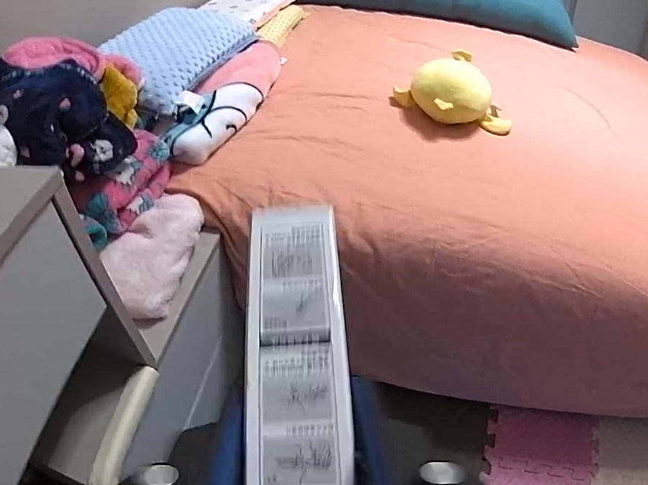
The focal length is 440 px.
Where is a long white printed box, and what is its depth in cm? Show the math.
Pixel: (301, 431)
Opposite edges: (245, 458), (353, 455)
Apparent size = √((353 - 245)² + (458 - 455)²) = 108 px
Actual size ≈ 2.4 cm
Distance = focal length × actual size / apparent size = 440 × 2.4 / 108 = 9.8 cm
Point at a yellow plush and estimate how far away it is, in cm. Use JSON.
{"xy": [451, 91], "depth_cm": 80.7}
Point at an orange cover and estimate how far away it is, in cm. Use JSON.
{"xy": [515, 231], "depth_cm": 66.5}
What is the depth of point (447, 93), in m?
0.809
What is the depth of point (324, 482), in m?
0.090
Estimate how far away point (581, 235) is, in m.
0.654
